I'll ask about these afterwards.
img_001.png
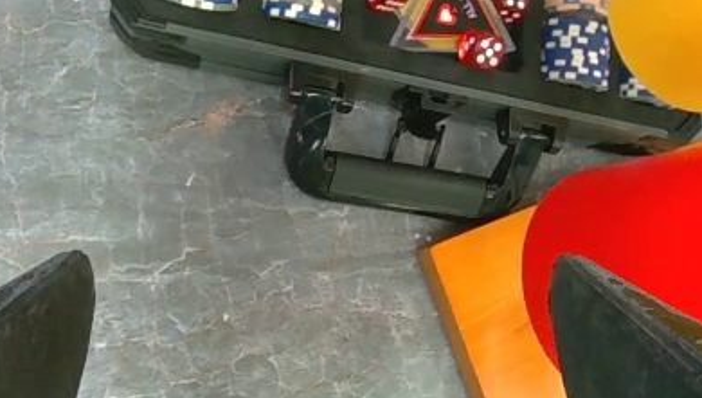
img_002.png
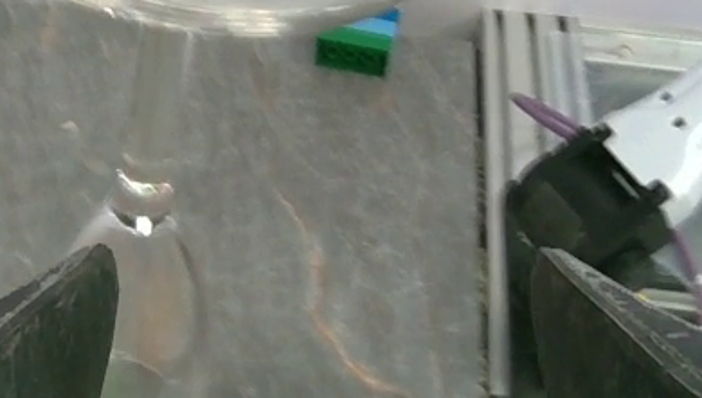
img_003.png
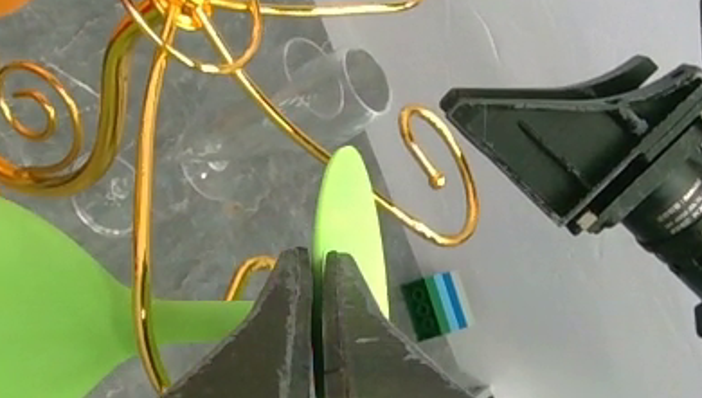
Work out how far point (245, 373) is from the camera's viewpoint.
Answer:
Its depth is about 8.9 cm.
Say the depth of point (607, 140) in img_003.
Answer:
Looks like 38.5 cm.
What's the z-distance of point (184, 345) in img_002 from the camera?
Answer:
The camera is 49.9 cm from point (184, 345) in img_002.
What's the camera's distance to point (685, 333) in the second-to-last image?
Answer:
About 10.4 cm.
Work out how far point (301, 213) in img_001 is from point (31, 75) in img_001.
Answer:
Looks like 15.4 cm.
